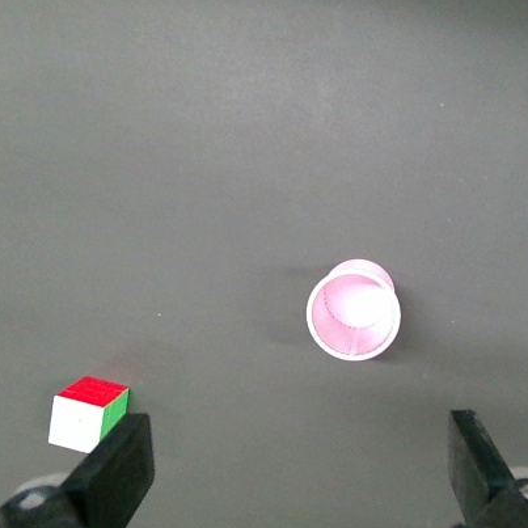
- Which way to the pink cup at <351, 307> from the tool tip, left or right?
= right
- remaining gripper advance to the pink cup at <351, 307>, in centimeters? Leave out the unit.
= 40.3
